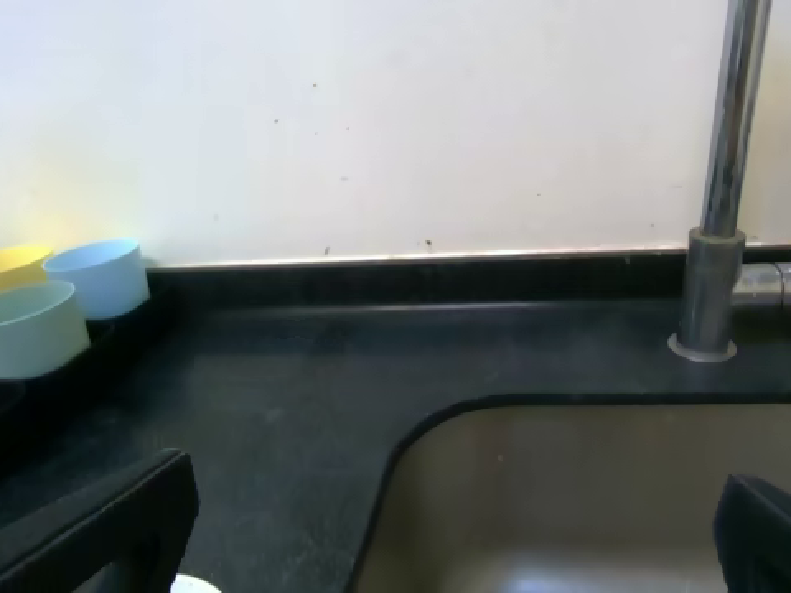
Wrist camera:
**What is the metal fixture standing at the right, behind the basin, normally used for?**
Supplying running water

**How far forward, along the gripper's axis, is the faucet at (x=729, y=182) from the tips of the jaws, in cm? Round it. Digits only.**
28

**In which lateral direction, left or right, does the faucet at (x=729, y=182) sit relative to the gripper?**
right

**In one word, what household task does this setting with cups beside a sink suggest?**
Dishwashing

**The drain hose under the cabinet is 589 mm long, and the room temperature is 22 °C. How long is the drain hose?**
589 mm

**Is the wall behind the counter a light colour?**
Yes, it is.

